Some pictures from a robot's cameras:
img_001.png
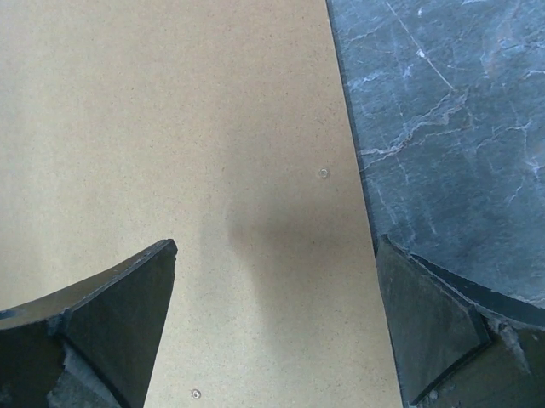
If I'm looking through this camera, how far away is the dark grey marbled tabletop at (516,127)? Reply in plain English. 13.1 cm or so.
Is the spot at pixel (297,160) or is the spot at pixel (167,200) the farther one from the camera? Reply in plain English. I'd go with the spot at pixel (167,200).
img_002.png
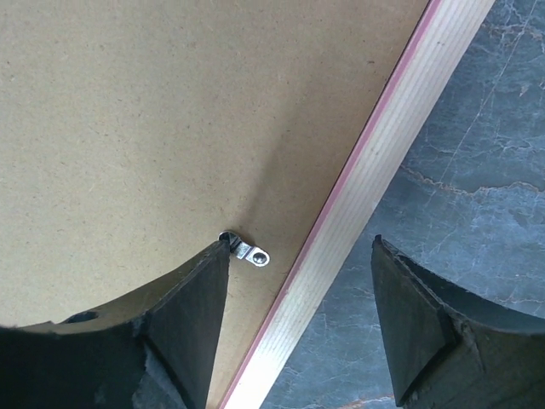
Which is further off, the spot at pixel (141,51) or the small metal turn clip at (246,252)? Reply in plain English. The small metal turn clip at (246,252), by depth.
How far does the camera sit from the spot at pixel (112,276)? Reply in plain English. 16.8 cm from the camera.
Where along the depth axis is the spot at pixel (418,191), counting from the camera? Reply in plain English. 15.0 cm.
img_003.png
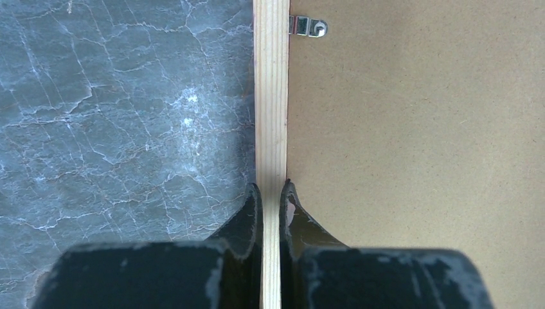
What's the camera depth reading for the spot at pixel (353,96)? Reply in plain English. Roughly 14.8 cm from the viewpoint.
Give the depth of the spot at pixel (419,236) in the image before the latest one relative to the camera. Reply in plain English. About 15.8 cm.
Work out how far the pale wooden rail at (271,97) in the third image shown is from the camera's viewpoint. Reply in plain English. About 12.6 cm from the camera.
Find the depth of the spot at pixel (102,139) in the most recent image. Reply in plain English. It's 14.6 cm away.
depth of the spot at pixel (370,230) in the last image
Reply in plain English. The depth is 17.7 cm.
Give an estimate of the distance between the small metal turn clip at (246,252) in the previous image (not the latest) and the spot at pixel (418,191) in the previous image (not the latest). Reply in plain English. Estimated: 7.7 cm.
